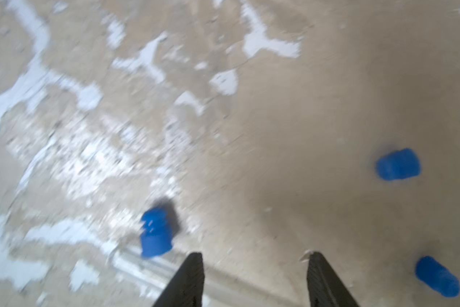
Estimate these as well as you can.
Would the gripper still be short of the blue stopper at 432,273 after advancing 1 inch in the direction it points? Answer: yes
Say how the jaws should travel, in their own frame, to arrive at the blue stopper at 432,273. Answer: right: 0.112 meters, down: 0.057 meters, forward: 0.037 meters
